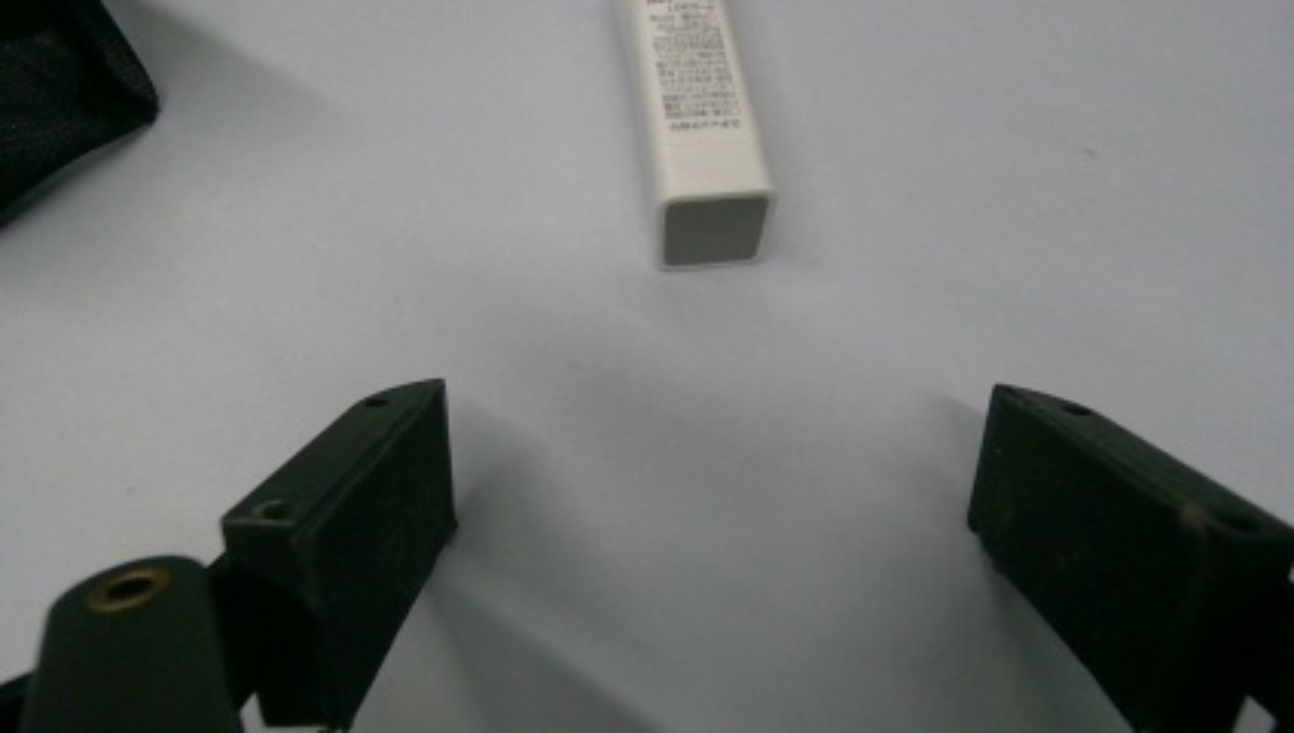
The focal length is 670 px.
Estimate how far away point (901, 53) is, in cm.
15.2
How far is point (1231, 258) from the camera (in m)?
0.123
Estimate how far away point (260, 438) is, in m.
0.107
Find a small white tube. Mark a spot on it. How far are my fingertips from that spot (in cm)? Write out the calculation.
Where the fingertips would meet: pixel (698, 404), depth ≈ 11.2 cm
Small white tube: pixel (712, 184), depth ≈ 10.5 cm
Forward = object depth - fingertip depth = 10.5 - 11.2 = -0.7 cm
Right of the fingertips ≈ 0.2 cm
Down from the fingertips ≈ -3.5 cm
Distance = sqrt(forward^2 + right^2 + down^2) = sqrt((-0.7)^2 + 0.2^2 + (-3.5)^2) = 3.6 cm
